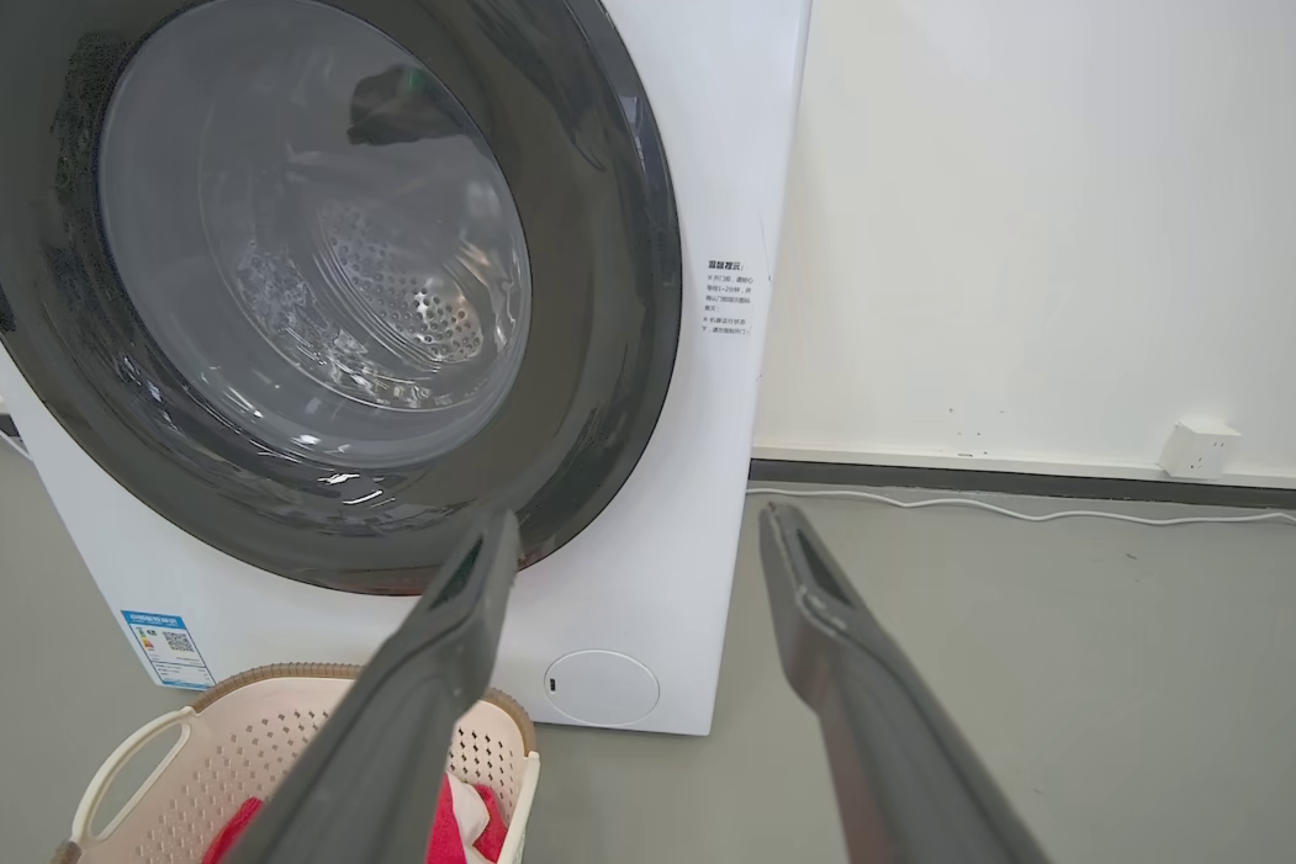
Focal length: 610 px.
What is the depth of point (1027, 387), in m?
0.91
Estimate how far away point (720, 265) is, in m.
0.37
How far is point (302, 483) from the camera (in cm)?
46.1
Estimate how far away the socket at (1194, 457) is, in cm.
92.0
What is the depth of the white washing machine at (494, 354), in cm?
43.1
